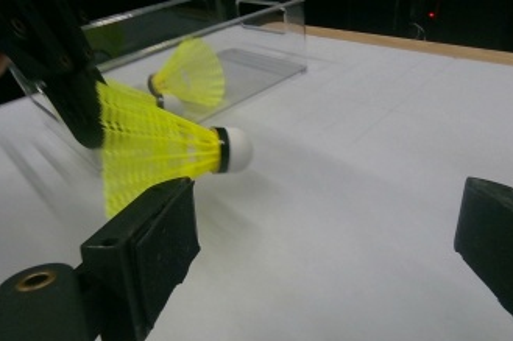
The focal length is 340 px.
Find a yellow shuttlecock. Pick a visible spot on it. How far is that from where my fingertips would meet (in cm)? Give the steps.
Where the fingertips would meet: at (325, 212), depth ≈ 11.2 cm
Yellow shuttlecock: at (187, 78), depth ≈ 28.6 cm
Ahead = object depth - fingertip depth = 28.6 - 11.2 = 17.4 cm
Right of the fingertips ≈ -10.2 cm
Down from the fingertips ≈ -10.1 cm
Straight-line distance = √(ahead² + right² + down²) = √(17.4² + (-10.2)² + (-10.1)²) = 22.6 cm
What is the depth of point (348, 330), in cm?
15.3
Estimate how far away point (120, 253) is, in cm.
6.3
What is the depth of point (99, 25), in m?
0.339
